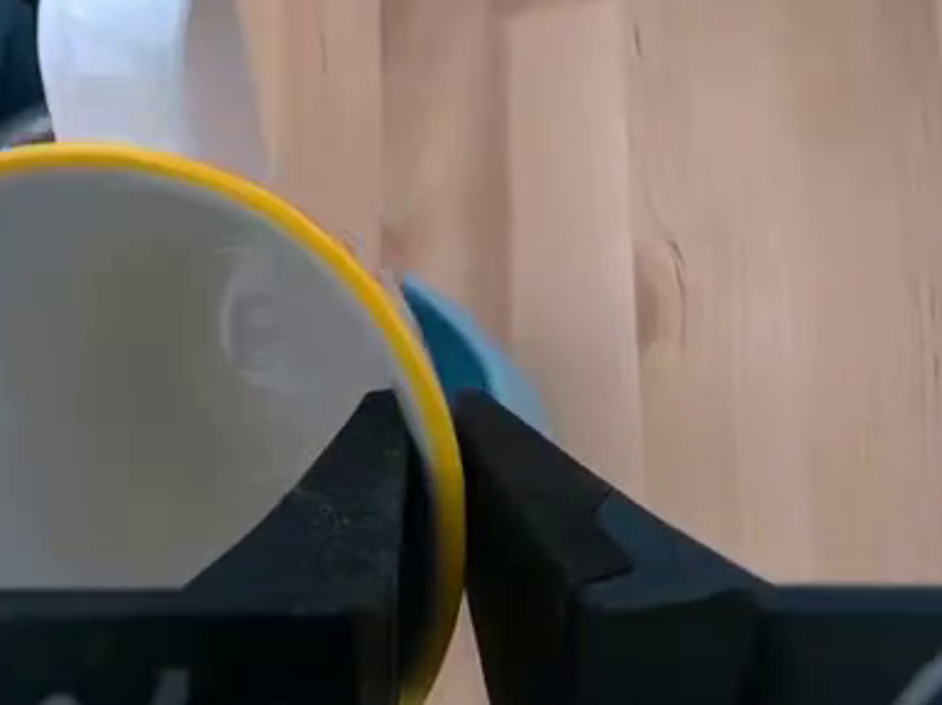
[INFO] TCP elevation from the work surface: 17 cm
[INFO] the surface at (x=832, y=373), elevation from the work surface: 0 cm
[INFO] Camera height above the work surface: 28 cm
